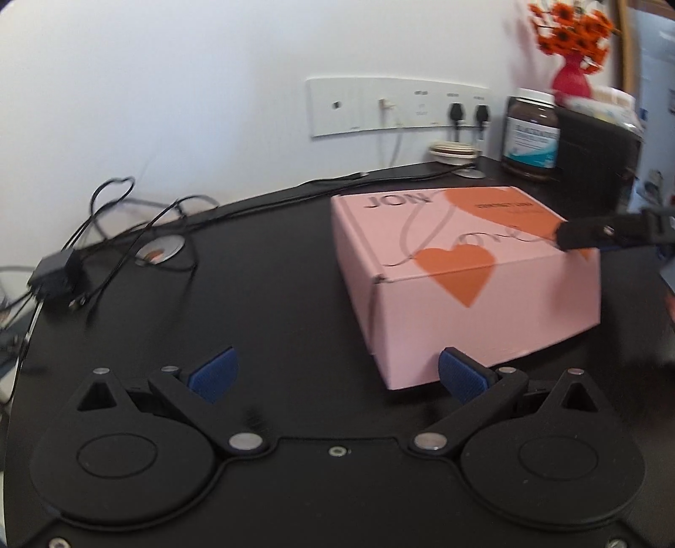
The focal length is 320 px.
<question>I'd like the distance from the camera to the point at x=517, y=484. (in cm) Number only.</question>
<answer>4.2</answer>
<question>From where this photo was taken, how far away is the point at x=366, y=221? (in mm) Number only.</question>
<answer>204</answer>
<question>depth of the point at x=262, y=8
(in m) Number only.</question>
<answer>0.306</answer>
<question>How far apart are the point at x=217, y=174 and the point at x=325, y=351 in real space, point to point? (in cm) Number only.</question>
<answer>32.0</answer>
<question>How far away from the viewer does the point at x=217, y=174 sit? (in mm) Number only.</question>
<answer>401</answer>
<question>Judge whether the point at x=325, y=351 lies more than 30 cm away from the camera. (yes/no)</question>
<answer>No</answer>
